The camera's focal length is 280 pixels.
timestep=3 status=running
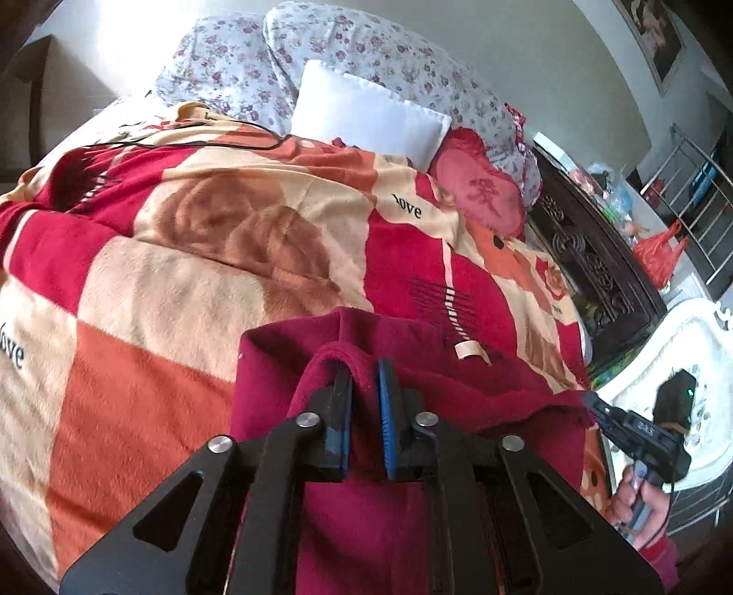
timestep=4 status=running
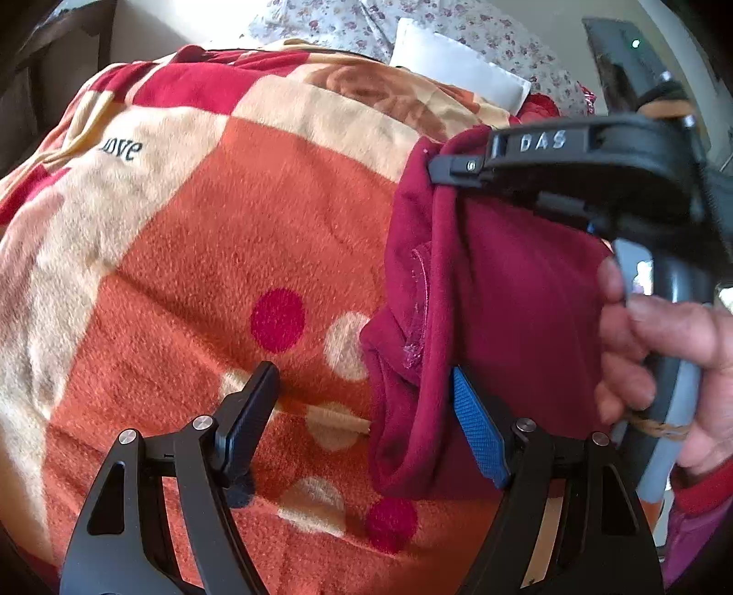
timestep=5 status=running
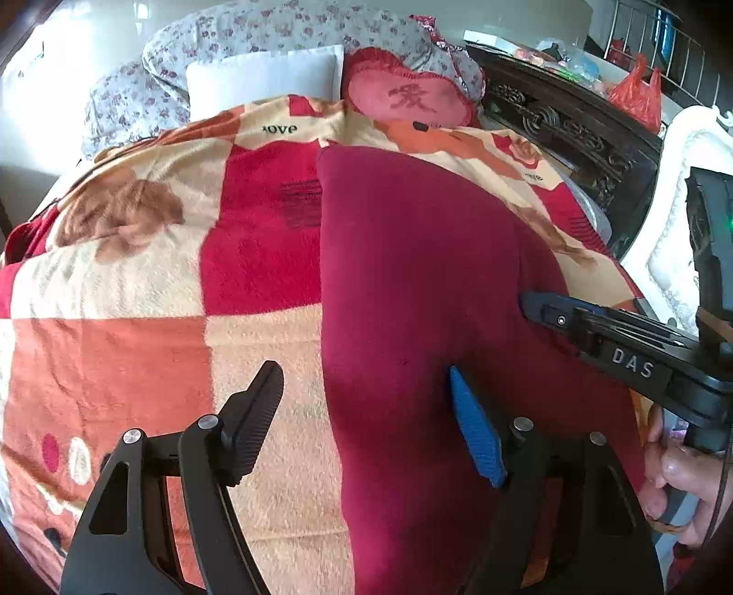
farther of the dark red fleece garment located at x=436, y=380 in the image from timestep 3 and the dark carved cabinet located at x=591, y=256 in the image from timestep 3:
dark carved cabinet
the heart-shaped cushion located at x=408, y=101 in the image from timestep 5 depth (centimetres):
58.5
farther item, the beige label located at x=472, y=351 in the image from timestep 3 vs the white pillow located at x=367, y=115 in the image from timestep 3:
white pillow
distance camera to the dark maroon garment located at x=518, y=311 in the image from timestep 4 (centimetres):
13.2
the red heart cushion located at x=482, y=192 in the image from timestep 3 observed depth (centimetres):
71.4
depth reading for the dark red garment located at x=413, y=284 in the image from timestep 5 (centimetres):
12.2
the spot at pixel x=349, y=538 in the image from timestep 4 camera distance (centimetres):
9.0
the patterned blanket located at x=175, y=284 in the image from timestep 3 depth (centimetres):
16.1
